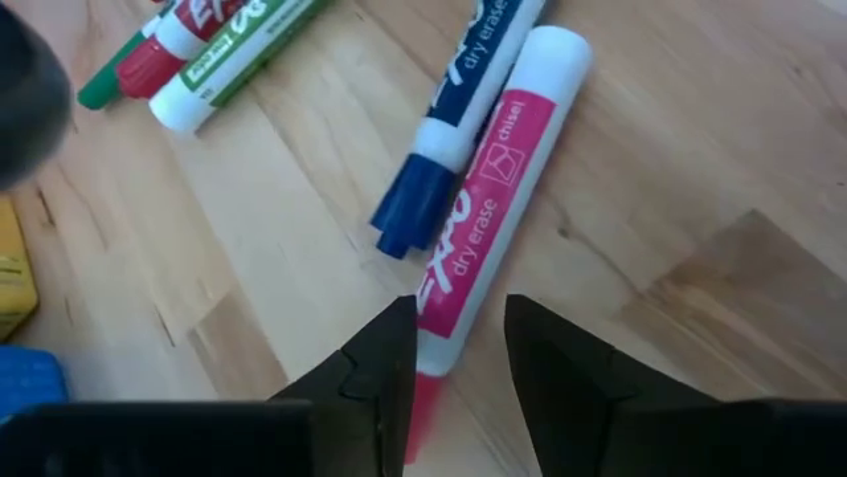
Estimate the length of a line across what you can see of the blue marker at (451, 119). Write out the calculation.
True size ≈ 1.4 cm
Edge pixels: (429, 109), (477, 132)
Size in pixels = sqrt((477 - 429)^2 + (132 - 109)^2) = 53 px
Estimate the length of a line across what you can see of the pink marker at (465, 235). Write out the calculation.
True size ≈ 1.6 cm
Edge pixels: (445, 226), (503, 252)
Size in pixels = sqrt((503 - 445)^2 + (252 - 226)^2) = 64 px
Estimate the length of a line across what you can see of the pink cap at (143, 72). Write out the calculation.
True size ≈ 2.6 cm
Edge pixels: (123, 91), (167, 50)
Size in pixels = sqrt((167 - 123)^2 + (91 - 50)^2) = 60 px
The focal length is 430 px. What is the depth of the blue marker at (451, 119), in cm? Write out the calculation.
Distance from the camera = focal length * true size / size in pixels = 430 * 1.4 / 53 = 11.4 cm
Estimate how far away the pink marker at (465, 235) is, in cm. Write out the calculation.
Distance from the camera = focal length * true size / size in pixels = 430 * 1.6 / 64 = 10.8 cm
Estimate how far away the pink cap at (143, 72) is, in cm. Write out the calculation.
Distance from the camera = focal length * true size / size in pixels = 430 * 2.6 / 60 = 18.6 cm
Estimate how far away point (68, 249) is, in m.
0.20
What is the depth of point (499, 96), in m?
0.12
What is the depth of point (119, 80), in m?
0.18
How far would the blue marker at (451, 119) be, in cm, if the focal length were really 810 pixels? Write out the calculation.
Distance from the camera = focal length * true size / size in pixels = 810 * 1.4 / 53 = 21.4 cm
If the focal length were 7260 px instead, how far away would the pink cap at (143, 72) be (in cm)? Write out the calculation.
Distance from the camera = focal length * true size / size in pixels = 7260 * 2.6 / 60 = 314.6 cm
